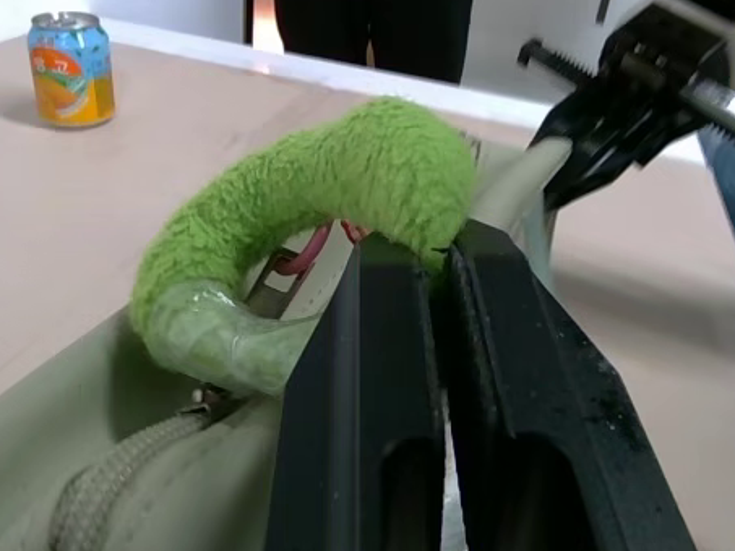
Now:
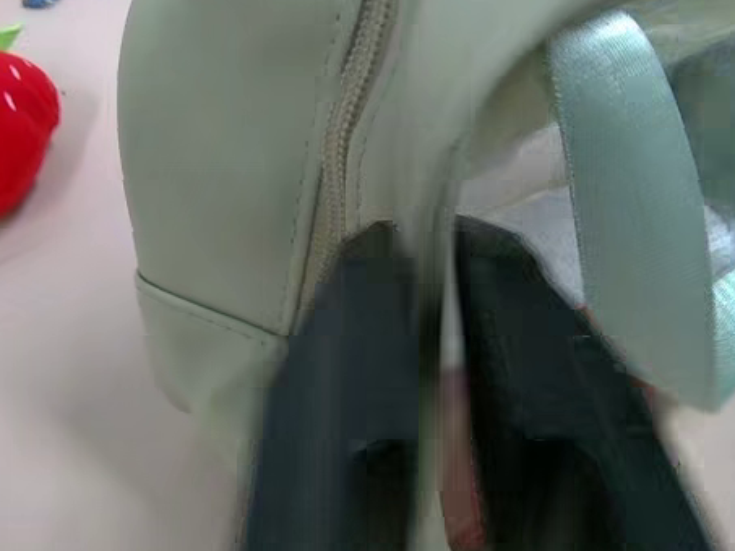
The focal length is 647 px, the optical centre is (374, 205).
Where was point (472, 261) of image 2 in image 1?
on the gripper
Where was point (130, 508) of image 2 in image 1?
out of view
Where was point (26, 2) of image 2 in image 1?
out of view
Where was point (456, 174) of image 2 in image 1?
out of view
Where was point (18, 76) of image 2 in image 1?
out of view
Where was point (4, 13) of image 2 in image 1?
out of view
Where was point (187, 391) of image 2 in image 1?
out of view
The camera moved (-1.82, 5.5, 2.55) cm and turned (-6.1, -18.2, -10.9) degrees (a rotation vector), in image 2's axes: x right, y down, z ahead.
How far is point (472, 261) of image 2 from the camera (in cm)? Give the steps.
Match in image 1: it moves with the camera, so can't triangulate
Estimated depth: about 8.0 cm
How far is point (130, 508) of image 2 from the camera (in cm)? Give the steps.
Match in image 1: out of view, so can't triangulate
Estimated depth: about 17.7 cm
